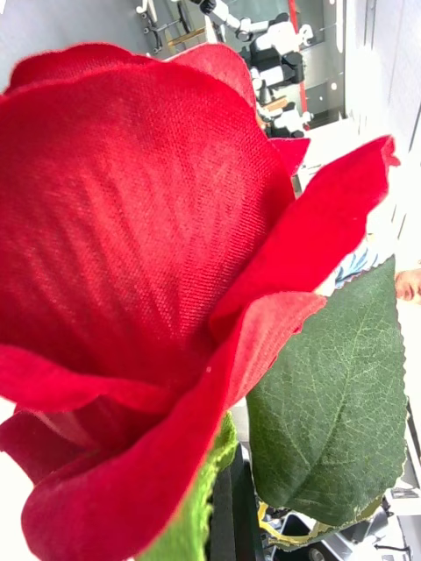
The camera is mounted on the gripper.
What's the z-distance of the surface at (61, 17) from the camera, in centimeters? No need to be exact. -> Roughly 228cm.
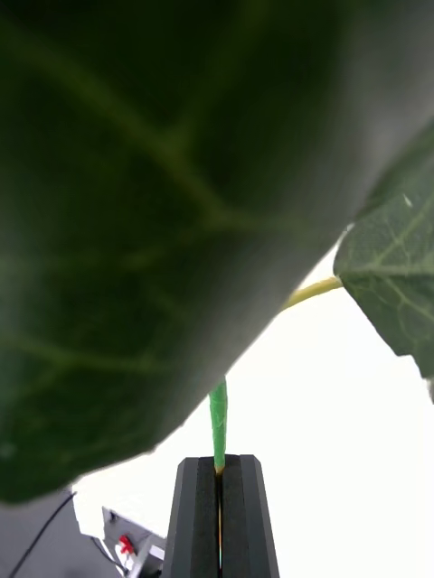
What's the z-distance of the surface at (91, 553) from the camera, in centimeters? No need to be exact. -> Roughly 143cm.
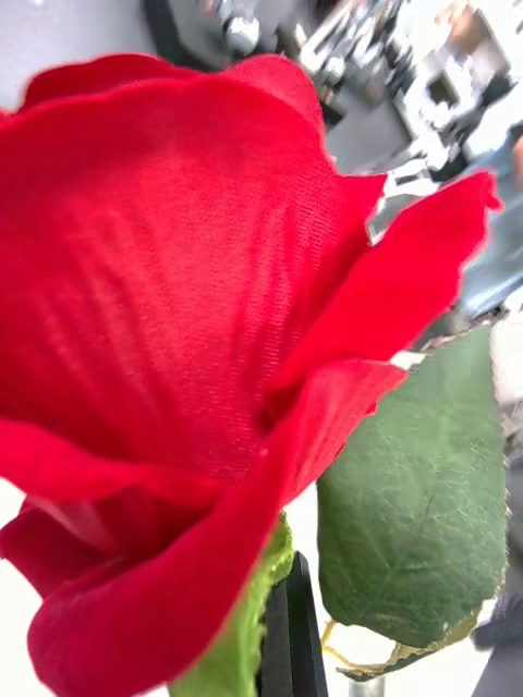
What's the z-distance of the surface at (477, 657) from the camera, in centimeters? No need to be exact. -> Roughly 75cm.
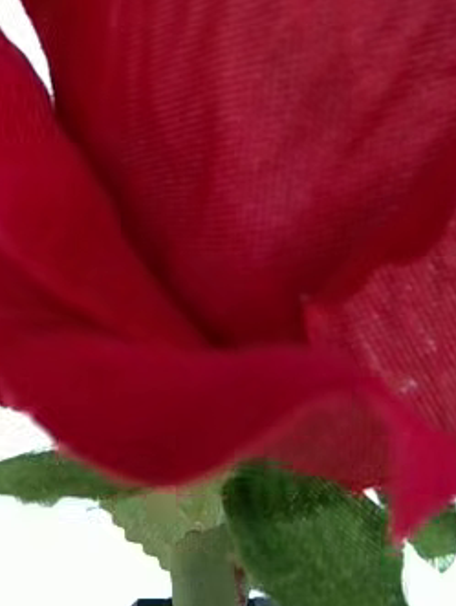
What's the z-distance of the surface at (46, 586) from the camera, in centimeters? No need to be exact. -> Roughly 19cm.
